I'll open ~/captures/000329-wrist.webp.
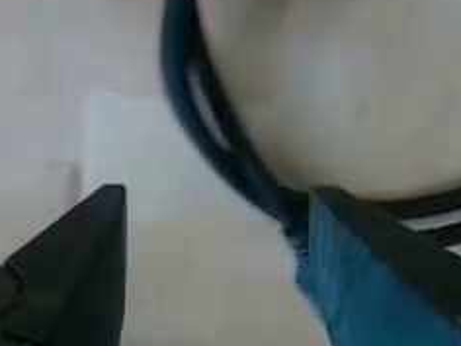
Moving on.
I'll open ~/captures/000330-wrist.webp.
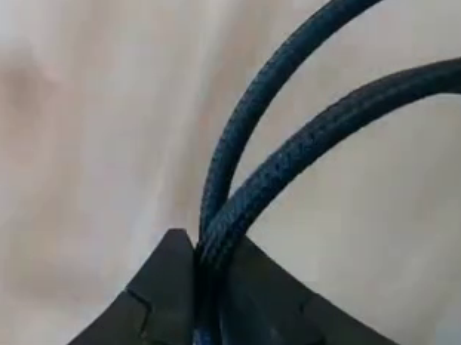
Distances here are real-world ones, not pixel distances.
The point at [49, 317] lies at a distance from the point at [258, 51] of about 10.8 cm.
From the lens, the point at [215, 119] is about 14.3 cm away.
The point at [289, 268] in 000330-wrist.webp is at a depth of 15.7 cm.
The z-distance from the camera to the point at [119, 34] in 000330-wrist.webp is 13.4 cm.
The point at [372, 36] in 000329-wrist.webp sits 15.8 cm from the camera.
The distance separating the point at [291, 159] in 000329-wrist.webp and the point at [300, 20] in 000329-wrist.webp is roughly 4.0 cm.
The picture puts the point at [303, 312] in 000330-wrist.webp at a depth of 6.9 cm.
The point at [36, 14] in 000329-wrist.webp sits 14.5 cm from the camera.
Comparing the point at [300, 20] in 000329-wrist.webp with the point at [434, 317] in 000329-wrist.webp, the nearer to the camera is the point at [434, 317] in 000329-wrist.webp.
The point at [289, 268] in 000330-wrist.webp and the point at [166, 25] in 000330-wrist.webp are 8.4 cm apart.
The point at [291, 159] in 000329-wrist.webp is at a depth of 17.7 cm.
